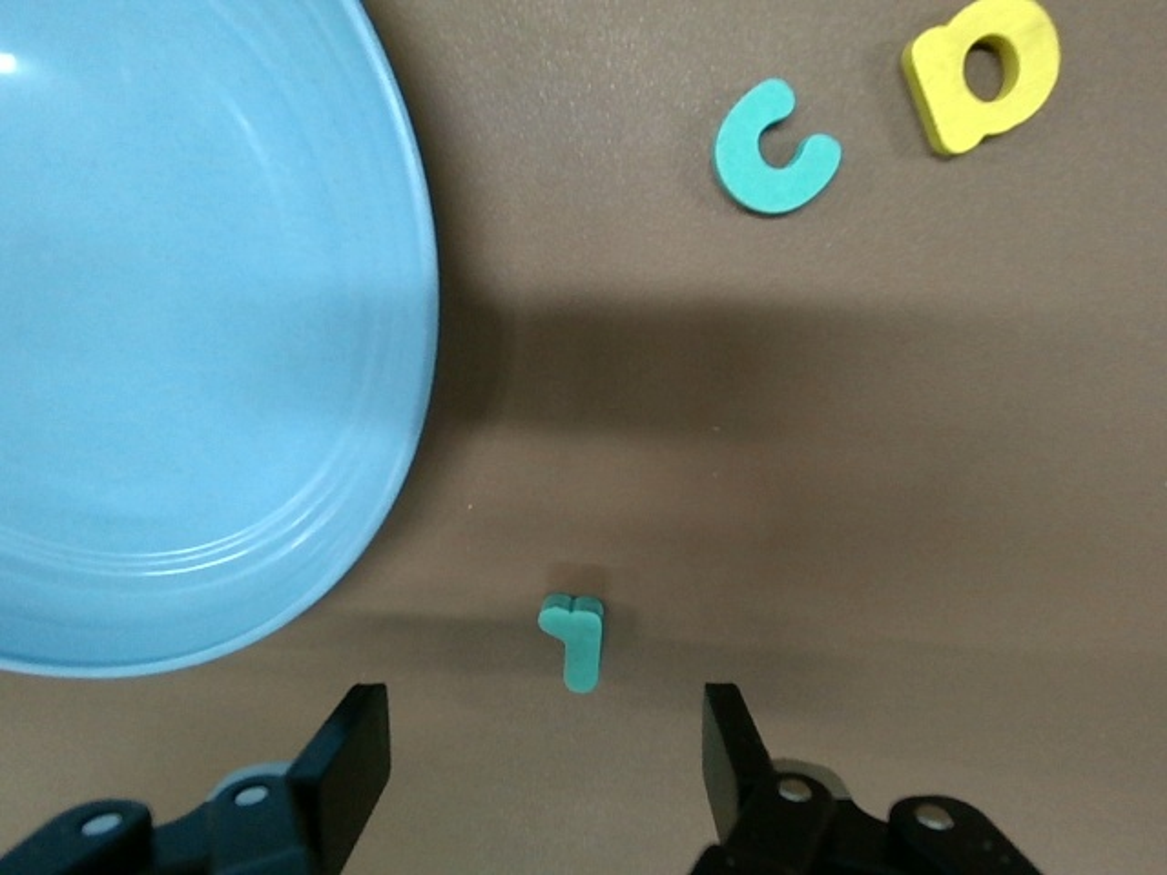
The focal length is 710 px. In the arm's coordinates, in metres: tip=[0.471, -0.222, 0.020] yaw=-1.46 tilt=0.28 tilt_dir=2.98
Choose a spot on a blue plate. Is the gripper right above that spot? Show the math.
Blue plate: at (349, 549)
Where the gripper would land: (556, 652)
Offset right in the image: about -0.042 m
Offset up in the image: about 0.042 m
Image right, in the arm's axes = (cos(yaw), sin(yaw)) = (cos(-1.46), sin(-1.46)) = (0.111, -0.994)
Image up, in the arm's axes = (-sin(yaw), cos(yaw)) = (0.994, 0.111)
Move = offset right * image right + offset up * image up = -0.042 * (0.111, -0.994) + 0.042 * (0.994, 0.111) = (0.037, 0.046) m
New position = tip + move = (0.471, -0.222) + (0.037, 0.046) = (0.508, -0.176) m
Length of the move = sqrt(0.037^2 + 0.046^2) = 0.059 m
Lined up (within 0.02 m)? 0.059 >= 0.02, so no
